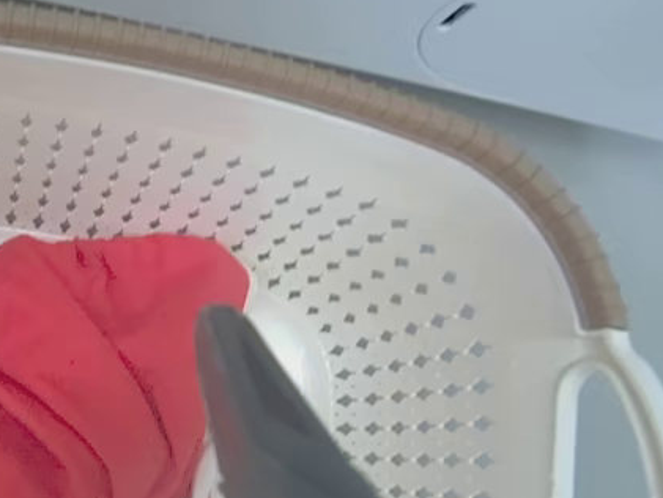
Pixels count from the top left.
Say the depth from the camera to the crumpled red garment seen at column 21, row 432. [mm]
248 millimetres

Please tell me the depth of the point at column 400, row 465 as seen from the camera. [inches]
12.6 inches

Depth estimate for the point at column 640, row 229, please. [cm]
48.2 centimetres

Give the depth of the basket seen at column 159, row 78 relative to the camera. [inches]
9.3 inches

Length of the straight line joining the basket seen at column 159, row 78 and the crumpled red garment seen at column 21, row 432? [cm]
12.7 centimetres

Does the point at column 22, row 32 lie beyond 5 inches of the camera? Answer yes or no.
Yes

